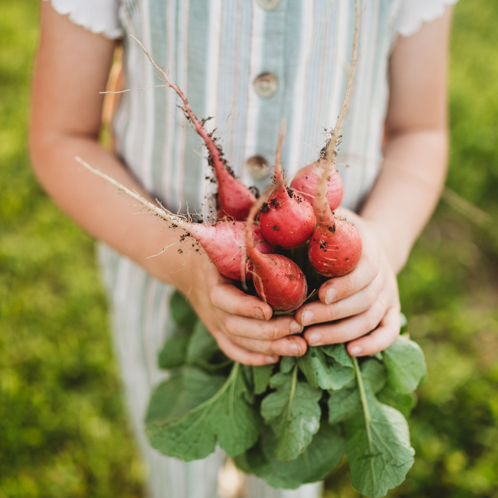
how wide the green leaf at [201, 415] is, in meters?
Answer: 0.068 meters wide.
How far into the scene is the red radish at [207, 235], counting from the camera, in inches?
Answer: It's about 17.2 inches away.
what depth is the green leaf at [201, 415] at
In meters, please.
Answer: About 0.520 meters from the camera.
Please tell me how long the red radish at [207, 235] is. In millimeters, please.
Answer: I'd put the red radish at [207, 235] at 141 millimeters.
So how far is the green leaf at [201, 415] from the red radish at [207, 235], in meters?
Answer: That's roughly 0.162 meters.
